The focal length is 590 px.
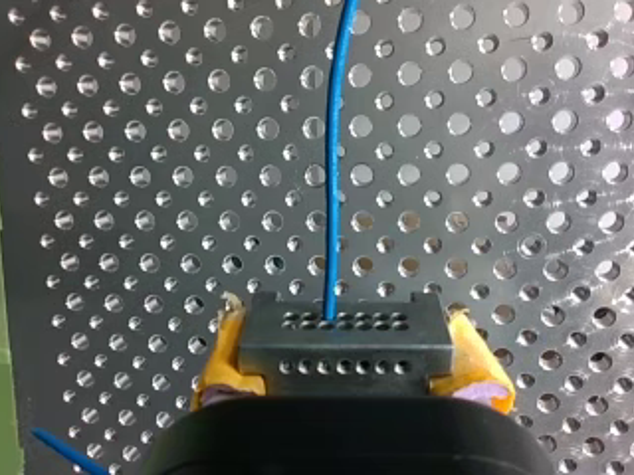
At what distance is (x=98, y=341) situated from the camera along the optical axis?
0.965ft

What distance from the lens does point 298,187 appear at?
0.849 feet

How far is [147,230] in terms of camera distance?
0.276 meters

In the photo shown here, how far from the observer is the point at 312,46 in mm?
245

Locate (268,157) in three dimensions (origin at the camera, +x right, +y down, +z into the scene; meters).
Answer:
(-0.021, -0.035, 0.259)

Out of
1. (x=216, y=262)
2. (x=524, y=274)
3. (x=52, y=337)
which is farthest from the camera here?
(x=52, y=337)

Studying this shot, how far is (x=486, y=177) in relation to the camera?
0.797ft

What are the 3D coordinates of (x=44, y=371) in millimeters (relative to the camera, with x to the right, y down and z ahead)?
(-137, 67, 304)

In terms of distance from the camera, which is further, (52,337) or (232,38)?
(52,337)

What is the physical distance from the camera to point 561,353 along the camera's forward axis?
25.2 cm

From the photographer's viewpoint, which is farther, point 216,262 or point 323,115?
point 216,262

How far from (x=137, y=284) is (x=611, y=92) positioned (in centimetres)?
21.9

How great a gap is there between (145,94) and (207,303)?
0.097 metres

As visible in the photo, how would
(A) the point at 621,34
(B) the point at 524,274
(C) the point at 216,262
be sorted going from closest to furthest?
(A) the point at 621,34 → (B) the point at 524,274 → (C) the point at 216,262

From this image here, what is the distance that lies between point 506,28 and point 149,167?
16.0 centimetres

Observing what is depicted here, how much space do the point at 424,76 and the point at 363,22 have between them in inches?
1.27

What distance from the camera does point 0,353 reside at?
306 mm

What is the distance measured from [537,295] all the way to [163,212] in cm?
16.9

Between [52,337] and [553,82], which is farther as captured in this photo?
[52,337]

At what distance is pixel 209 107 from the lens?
25.9 cm

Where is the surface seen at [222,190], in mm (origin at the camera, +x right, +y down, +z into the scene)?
(-42, -21, 265)

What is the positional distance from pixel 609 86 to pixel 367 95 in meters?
0.093

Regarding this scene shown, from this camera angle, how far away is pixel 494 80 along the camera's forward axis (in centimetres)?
23.5
